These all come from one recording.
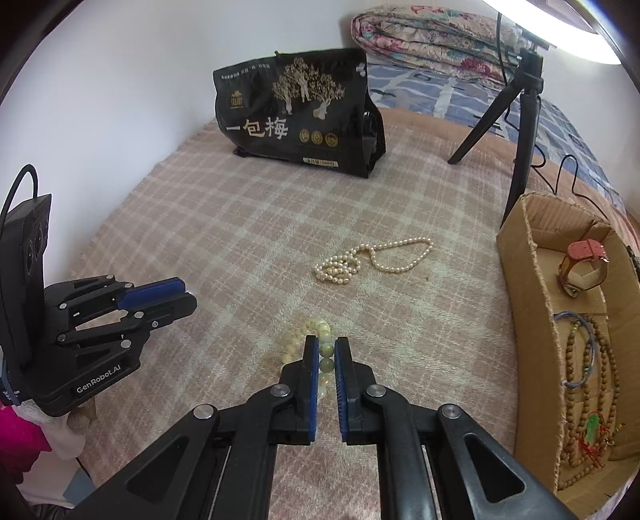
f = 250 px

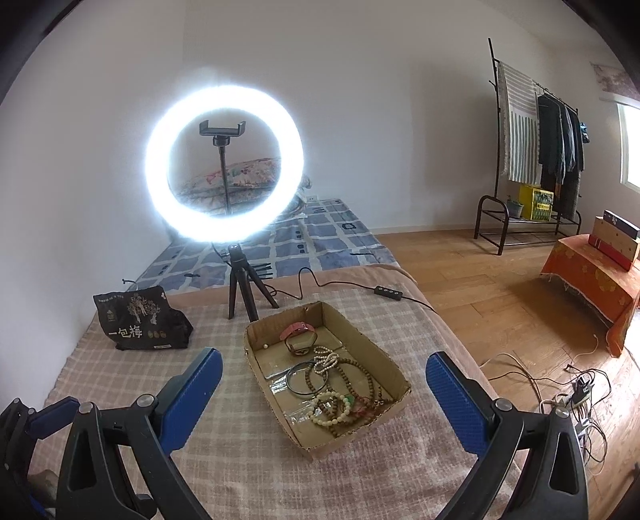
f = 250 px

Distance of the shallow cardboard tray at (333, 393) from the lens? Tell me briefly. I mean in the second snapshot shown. Somewhere near 34.3 centimeters.
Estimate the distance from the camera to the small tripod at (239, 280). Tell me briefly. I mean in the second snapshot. It's roughly 45.8 centimeters from the lens.
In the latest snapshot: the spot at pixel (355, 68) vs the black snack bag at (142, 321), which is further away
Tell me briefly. The spot at pixel (355, 68) is deeper.
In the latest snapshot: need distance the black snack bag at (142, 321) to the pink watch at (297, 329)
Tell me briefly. My estimate is 35.3 centimeters.
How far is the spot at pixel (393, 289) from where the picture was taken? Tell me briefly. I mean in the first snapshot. It's roughly 19.1 centimeters from the lens.
